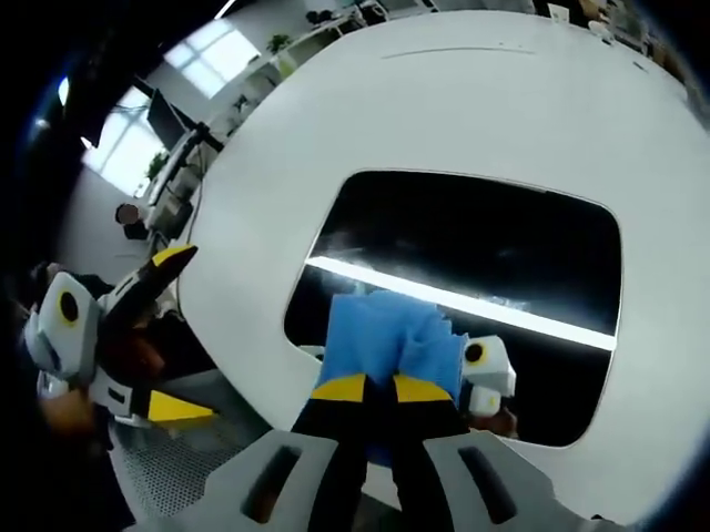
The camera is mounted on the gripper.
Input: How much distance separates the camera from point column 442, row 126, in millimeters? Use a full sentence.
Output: Point column 442, row 126 is at a depth of 190 mm.
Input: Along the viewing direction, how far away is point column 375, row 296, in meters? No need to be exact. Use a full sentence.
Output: Seen from the camera, point column 375, row 296 lies at a depth of 0.13 m.
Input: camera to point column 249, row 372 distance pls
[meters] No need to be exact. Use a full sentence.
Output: The estimated depth of point column 249, row 372 from the camera is 0.19 m.
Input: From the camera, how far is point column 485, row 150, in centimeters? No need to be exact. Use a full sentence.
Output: The camera is separated from point column 485, row 150 by 16 cm.
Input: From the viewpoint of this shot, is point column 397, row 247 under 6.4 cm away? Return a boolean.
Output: False
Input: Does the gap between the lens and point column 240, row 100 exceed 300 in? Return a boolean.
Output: False
